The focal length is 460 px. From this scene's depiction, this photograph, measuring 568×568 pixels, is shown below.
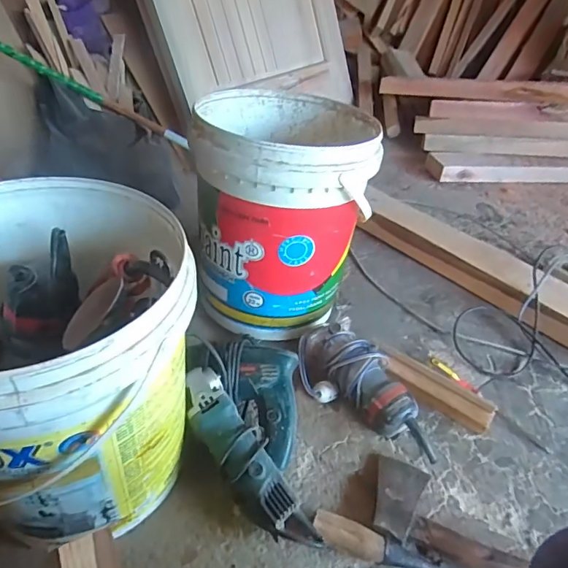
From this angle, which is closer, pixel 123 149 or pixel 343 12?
pixel 123 149

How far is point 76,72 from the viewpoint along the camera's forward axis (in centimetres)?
110.8

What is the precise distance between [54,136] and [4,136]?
5.24 inches

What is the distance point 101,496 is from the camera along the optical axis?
50.1 cm

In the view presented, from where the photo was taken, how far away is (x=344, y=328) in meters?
0.806

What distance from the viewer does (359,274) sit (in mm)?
1030

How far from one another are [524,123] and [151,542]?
56.92 inches

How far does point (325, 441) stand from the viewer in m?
0.721

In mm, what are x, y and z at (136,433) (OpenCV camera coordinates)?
(-154, 156, 477)

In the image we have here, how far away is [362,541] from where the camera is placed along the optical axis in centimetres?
58.4

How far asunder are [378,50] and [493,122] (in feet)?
2.119

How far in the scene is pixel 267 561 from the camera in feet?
1.916

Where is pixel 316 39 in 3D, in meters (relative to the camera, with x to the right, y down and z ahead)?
(0.111, -0.831, 1.553)

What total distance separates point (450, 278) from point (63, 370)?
86.7cm

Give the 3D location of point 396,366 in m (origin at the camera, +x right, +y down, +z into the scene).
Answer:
(0.199, 0.145, 0.806)

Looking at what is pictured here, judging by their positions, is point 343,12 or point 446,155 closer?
point 446,155

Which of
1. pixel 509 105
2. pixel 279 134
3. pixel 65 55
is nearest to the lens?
pixel 279 134

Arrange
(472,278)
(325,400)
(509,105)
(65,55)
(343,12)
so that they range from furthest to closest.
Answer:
(343,12) → (509,105) → (65,55) → (472,278) → (325,400)

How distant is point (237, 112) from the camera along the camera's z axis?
33.23 inches

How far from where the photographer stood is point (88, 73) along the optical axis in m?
1.123

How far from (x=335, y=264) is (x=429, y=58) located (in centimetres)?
141.2

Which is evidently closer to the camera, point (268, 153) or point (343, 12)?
point (268, 153)

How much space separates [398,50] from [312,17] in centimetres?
46.0
